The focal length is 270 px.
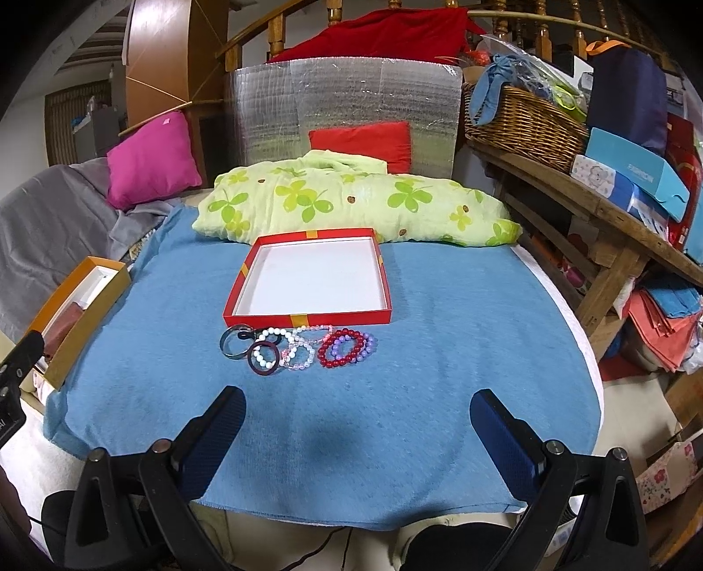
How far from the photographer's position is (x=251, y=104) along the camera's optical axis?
856mm

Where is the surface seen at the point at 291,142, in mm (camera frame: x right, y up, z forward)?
(-286, 739, 1007)

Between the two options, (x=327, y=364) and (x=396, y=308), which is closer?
(x=327, y=364)

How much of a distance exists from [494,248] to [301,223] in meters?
0.49

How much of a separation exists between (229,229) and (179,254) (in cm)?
17.6

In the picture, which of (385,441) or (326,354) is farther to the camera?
(326,354)

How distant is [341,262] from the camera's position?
0.54m

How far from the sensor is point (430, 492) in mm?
250

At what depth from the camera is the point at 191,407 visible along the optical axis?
307 mm

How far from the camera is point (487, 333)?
1.342 ft

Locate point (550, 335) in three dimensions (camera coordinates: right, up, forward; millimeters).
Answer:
(358, -46, 404)

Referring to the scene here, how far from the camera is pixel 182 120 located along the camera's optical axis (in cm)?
68.1

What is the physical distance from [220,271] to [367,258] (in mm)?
321

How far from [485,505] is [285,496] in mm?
235

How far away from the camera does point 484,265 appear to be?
1.841 ft

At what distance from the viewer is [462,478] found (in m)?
0.26

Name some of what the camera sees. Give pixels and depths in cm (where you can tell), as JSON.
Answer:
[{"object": "red bead bracelet", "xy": [341, 349]}, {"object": "dark ring", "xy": [234, 341]}, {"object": "green clover-print quilt", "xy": [352, 202], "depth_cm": 59.1}, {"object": "blue cloth", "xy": [440, 352], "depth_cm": 37.9}, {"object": "shallow red box", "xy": [310, 277], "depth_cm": 50.2}, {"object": "maroon ring", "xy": [262, 359]}]

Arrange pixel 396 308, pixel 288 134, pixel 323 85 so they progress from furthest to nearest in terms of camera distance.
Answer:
pixel 288 134 > pixel 323 85 > pixel 396 308
